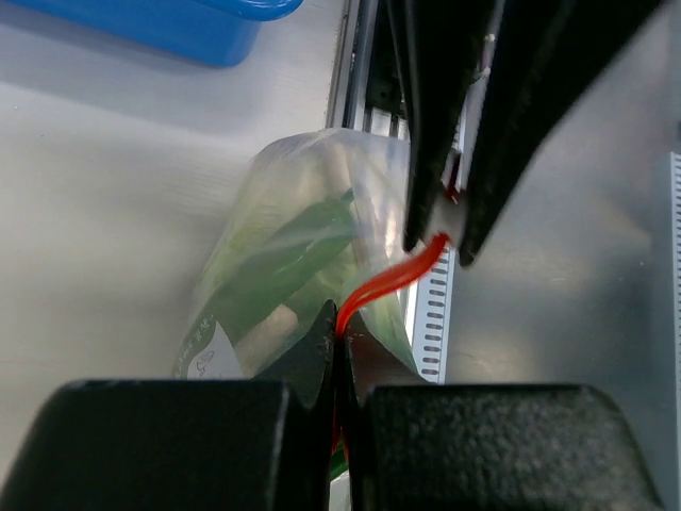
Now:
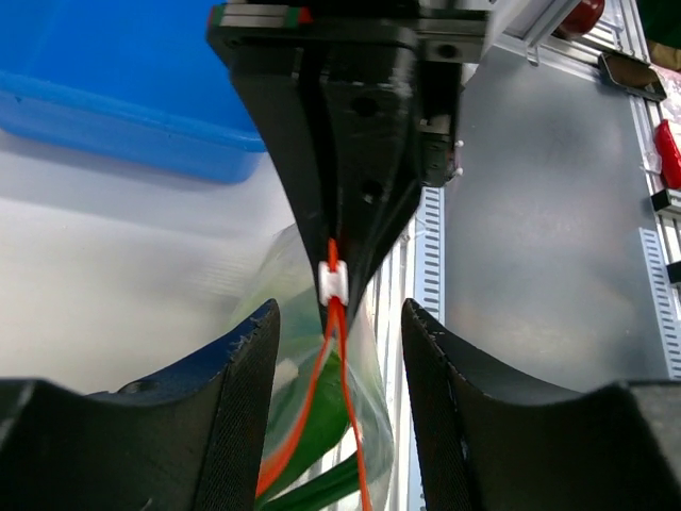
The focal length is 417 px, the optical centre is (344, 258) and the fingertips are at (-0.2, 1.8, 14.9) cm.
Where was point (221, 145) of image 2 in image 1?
[217, 9]
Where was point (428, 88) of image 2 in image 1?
out of view
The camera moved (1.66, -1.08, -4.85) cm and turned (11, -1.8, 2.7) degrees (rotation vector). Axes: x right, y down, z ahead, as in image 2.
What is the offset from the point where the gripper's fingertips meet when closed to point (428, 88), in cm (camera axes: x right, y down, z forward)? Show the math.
Same point in image 1: out of view, so can't triangulate
Depth by eye ~ 14.6 cm
Right of the camera = (x - centre x) * depth / focal length = (428 - 344) * 14.6 / 417 = 2.9 cm
Down from the camera = (y - centre y) * depth / focal length = (88 - 258) * 14.6 / 417 = -6.0 cm
From the fingertips = (right, down, depth) - fingertips = (2.9, -6.0, 14.6) - (-0.2, 1.8, 14.9) = (3.1, -7.8, -0.3) cm
Is that point where the fingertips would close? no
